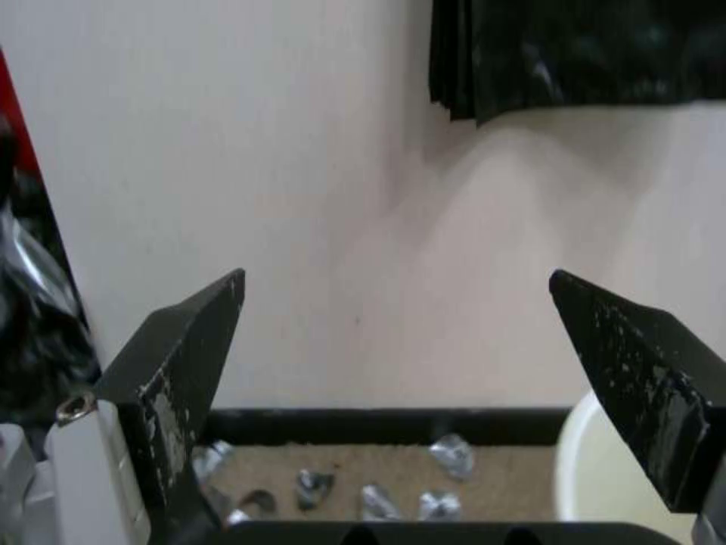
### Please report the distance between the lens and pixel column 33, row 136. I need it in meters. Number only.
0.414

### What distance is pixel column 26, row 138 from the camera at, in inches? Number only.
17.9

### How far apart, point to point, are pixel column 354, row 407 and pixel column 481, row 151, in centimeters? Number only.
32.2

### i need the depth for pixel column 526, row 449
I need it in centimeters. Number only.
56.7

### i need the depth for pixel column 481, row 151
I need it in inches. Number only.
16.4

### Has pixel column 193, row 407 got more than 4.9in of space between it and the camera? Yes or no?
no

